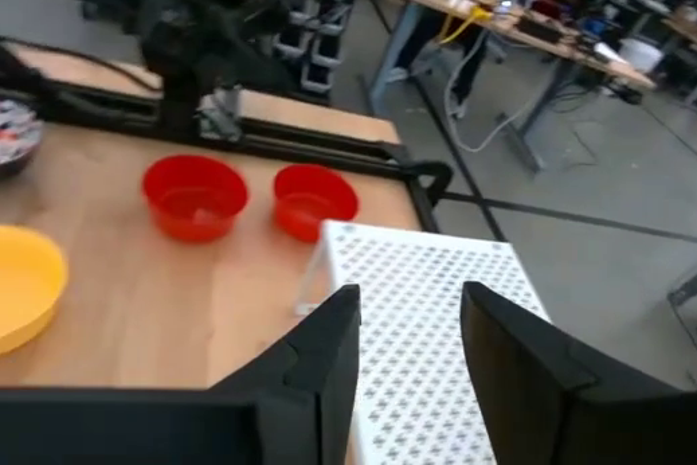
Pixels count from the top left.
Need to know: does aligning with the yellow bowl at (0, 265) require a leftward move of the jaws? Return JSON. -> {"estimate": true}
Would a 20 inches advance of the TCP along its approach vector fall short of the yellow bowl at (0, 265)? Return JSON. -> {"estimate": false}
